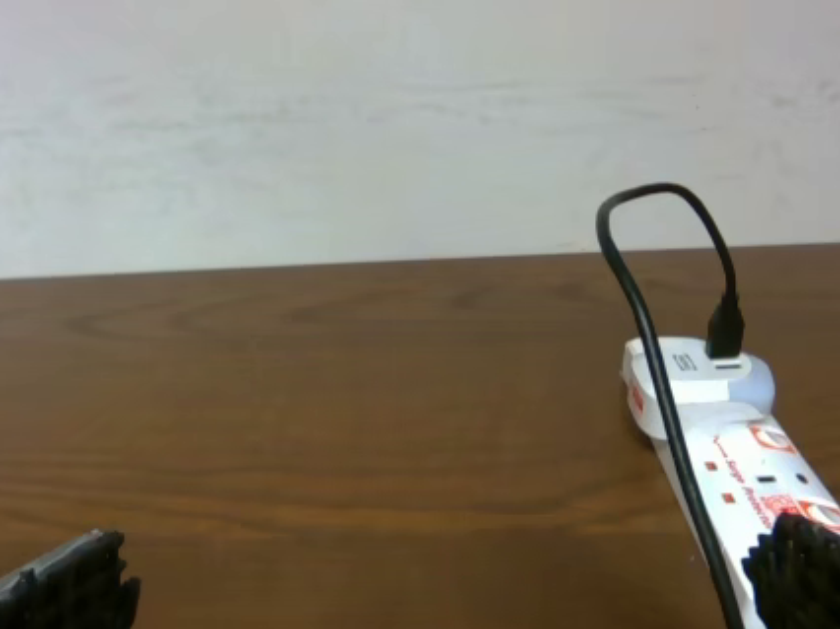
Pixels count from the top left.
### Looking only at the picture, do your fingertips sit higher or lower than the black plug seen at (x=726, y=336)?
lower

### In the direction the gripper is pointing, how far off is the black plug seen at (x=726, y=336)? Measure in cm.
23.3 cm

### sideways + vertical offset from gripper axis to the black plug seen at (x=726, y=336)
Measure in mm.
right: 155 mm, down: 58 mm

